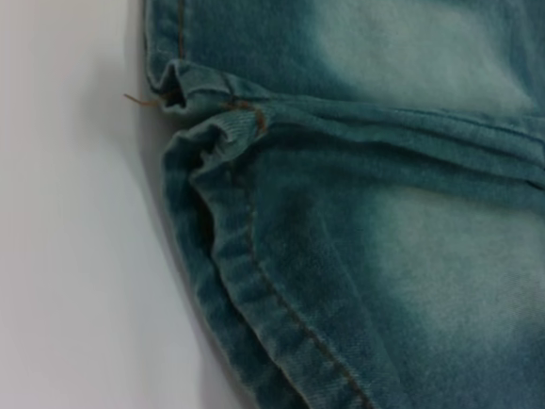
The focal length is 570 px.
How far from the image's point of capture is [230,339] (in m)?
0.188

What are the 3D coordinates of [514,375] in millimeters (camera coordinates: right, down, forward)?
(115, 81, 276)

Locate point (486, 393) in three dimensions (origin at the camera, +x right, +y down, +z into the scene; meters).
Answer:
(0.096, 0.085, 0.260)

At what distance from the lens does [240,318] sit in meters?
0.193

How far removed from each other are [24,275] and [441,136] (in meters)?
0.168

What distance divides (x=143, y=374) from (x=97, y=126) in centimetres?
7.8

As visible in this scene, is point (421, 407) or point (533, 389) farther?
point (533, 389)

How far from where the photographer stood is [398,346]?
23.3cm

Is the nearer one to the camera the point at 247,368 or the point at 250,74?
the point at 247,368

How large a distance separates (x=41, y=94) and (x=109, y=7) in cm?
4.5

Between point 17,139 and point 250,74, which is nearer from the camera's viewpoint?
point 17,139

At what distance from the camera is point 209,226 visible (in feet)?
0.643

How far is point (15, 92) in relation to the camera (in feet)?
0.557

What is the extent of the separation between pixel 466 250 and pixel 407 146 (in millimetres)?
75

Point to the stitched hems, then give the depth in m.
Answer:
(252,292), 0.195 m

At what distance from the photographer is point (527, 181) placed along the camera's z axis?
0.900 ft

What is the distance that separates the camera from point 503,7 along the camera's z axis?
1.208 ft

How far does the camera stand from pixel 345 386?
0.632 ft
